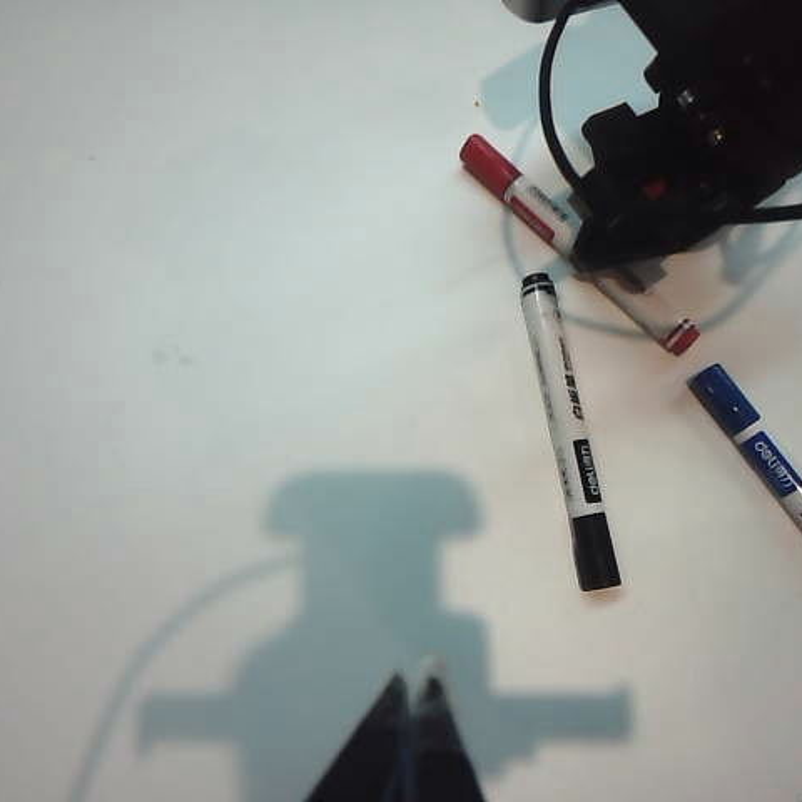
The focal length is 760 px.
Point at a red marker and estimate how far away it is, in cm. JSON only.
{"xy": [675, 333], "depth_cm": 34.5}
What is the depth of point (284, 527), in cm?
33.4
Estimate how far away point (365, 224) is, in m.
0.370
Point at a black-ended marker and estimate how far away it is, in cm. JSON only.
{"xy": [593, 550], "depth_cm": 31.9}
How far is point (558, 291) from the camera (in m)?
0.361
